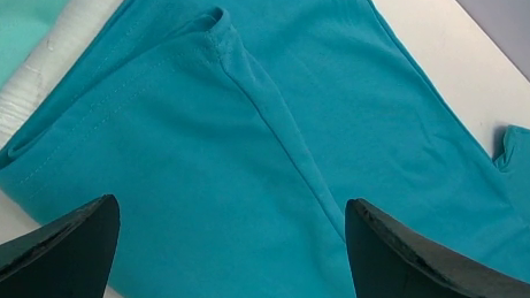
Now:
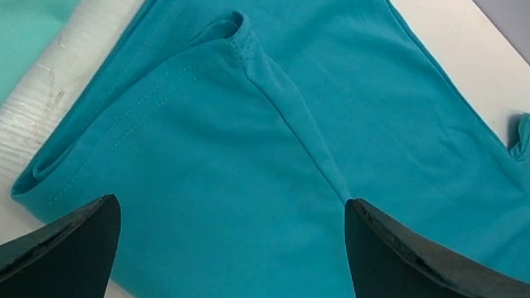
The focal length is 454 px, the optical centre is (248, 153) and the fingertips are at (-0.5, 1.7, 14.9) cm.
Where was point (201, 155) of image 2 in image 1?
[178, 147]
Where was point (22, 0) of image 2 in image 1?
[9, 4]
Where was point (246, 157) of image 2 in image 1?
[223, 150]
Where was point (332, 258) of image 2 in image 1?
[307, 256]
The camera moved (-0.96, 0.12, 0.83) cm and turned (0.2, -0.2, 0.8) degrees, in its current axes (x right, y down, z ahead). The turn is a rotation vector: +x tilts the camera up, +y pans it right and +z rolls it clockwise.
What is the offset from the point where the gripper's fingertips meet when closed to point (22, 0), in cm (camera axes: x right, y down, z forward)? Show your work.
Same point in image 1: (9, 4)
Lens distortion: small
With the camera's turn undone = (9, 4) rotated by (-0.2, 0.2, -0.8) degrees = (9, 9)
Disparity in x = 9 − 22 = -13 px
Pixels from centre = 9 − 248 = -239 px
Depth = (focal length × move right − pixels from centre × move ahead) / disparity = (454 × (-0.96) − (-239) × 0.83) / (-13) = (-435.84 − (-198.37)) / (-13) = -237.47 / (-13) = 18.3 cm
Right of the camera = (x − centre x) × depth / focal length = (22 − 248) × 18.3 / 454 = -9.1 cm
Down from the camera = (y − centre y) × depth / focal length = (0 − 153) × 18.3 / 454 = -6.2 cm
Offset = (right, down, depth) − fingertips = (-9.1, -6.2, 18.3) − (-0.5, 1.7, 14.9) = (-8.6, -7.9, 3.4) cm
Is that point where the fingertips would close? no
